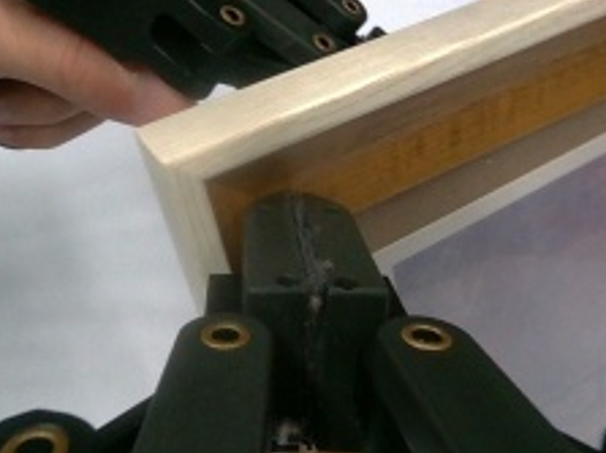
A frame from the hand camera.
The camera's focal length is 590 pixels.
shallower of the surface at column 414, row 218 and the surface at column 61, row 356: surface at column 414, row 218
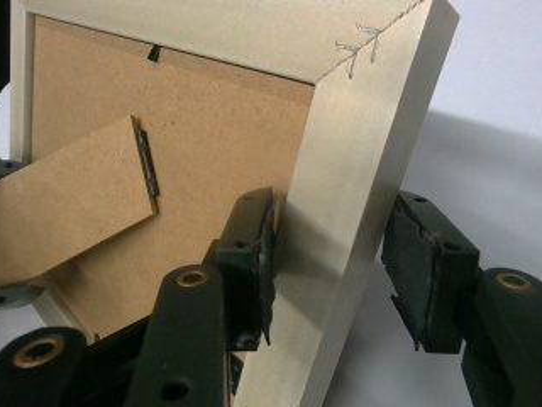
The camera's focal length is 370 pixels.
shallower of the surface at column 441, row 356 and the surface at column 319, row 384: surface at column 319, row 384
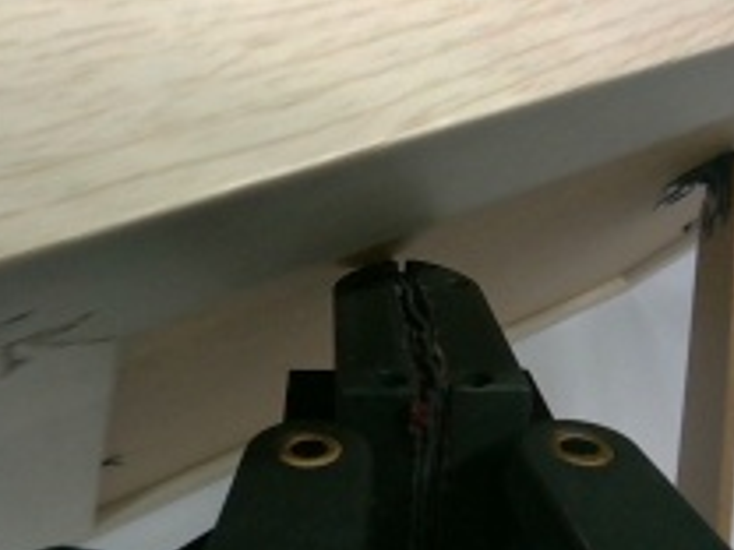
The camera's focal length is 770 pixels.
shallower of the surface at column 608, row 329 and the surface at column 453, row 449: surface at column 453, row 449
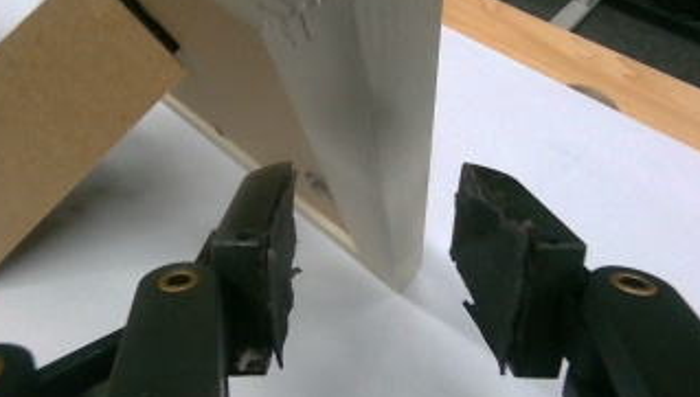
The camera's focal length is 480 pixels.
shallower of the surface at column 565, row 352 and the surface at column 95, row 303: surface at column 565, row 352
